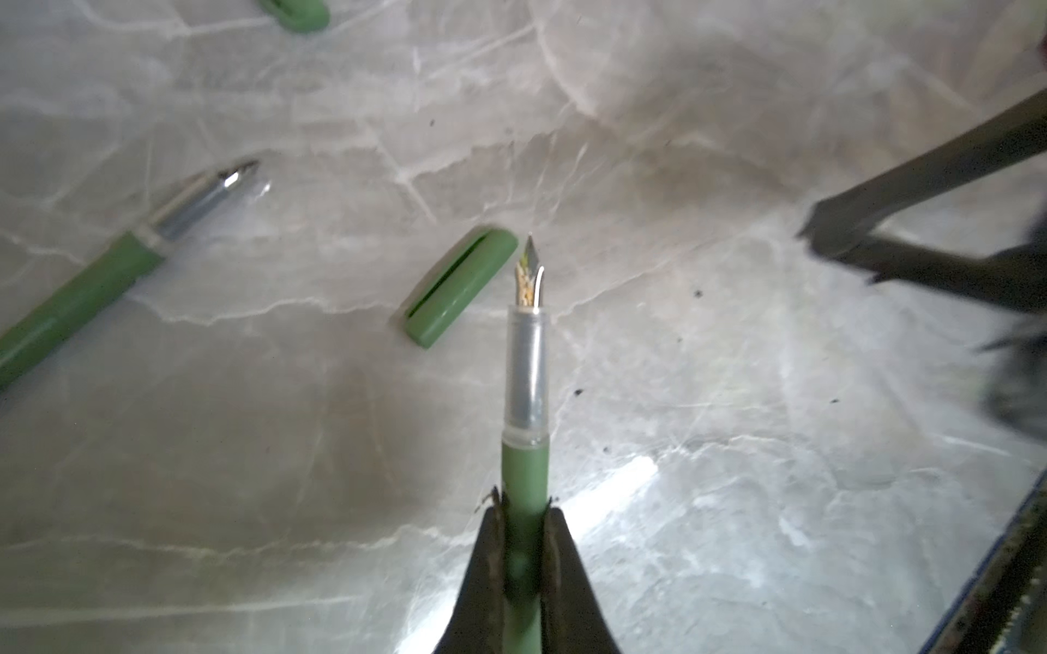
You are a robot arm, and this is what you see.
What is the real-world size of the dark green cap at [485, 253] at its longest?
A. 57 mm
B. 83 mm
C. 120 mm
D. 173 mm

A.

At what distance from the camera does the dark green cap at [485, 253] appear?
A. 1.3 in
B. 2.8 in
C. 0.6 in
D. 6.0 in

D.

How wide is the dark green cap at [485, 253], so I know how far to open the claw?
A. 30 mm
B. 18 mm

B.

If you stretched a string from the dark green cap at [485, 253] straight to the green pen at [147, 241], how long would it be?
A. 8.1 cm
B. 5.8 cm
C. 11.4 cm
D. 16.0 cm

C.

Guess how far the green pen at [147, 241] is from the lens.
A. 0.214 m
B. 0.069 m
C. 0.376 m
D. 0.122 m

D.

